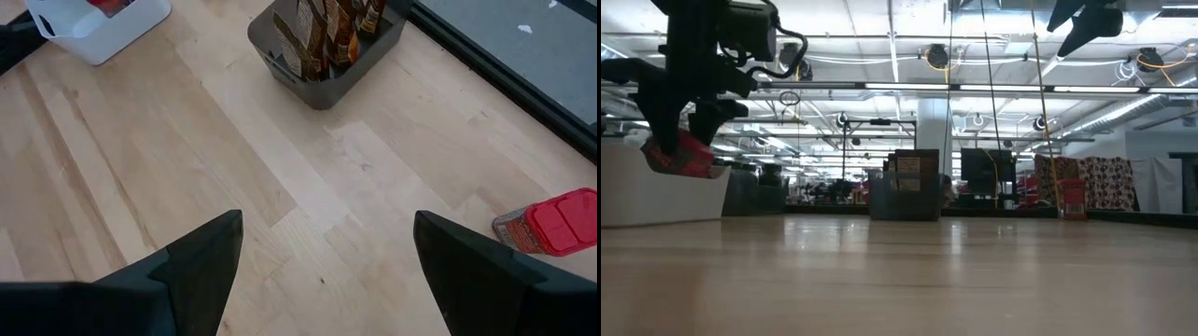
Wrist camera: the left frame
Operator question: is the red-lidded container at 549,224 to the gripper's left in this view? No.
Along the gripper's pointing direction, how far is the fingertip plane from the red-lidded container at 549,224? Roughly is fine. Around 5 inches forward.
